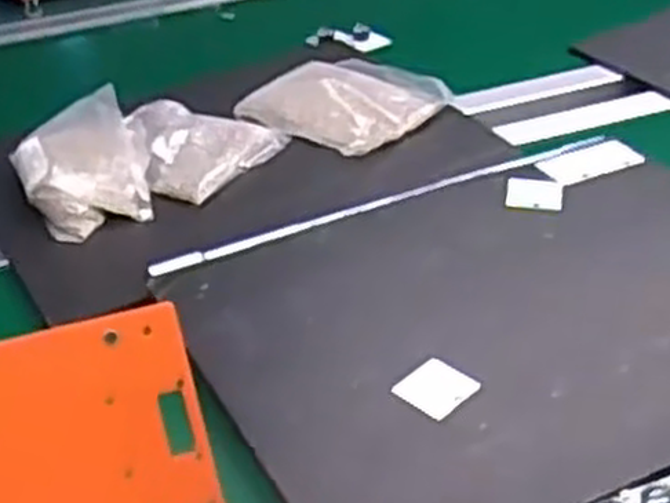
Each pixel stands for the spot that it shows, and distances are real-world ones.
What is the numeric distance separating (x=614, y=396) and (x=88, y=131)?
1.783ft

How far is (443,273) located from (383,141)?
8.95 inches

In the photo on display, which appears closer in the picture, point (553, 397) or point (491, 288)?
point (553, 397)

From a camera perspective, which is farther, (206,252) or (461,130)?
(461,130)

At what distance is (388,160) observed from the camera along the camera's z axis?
1.03m

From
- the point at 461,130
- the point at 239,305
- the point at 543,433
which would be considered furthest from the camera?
the point at 461,130

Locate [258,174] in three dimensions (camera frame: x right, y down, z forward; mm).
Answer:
(-73, -74, 1006)

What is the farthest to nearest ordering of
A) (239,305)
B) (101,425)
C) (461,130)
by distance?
(461,130)
(239,305)
(101,425)

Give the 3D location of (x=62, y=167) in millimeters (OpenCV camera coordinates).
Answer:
(-248, -77, 949)

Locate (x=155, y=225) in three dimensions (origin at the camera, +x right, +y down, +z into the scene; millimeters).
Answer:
(-164, -24, 951)

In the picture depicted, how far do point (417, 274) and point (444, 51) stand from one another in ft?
2.83

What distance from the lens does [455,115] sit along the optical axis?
1.11m

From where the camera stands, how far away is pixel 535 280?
84.3 centimetres

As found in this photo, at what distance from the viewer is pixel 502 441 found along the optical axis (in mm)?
706

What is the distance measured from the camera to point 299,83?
112.0 cm

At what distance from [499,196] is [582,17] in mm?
897

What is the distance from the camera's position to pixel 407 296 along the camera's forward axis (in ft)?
2.73

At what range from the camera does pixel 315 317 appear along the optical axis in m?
0.82

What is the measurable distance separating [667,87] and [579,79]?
93 millimetres

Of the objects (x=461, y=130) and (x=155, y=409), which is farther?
(x=461, y=130)

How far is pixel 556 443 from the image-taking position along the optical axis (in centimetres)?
70.3

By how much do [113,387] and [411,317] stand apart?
37.1 cm

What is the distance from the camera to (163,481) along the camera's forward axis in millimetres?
482
